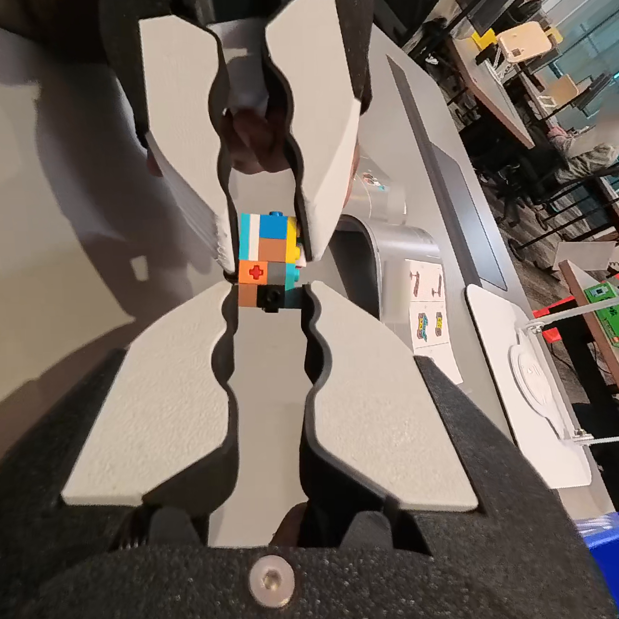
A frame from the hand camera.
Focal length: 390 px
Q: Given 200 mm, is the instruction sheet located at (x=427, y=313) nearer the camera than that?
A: no
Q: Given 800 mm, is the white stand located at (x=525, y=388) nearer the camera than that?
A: yes
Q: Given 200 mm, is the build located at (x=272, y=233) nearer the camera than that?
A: yes
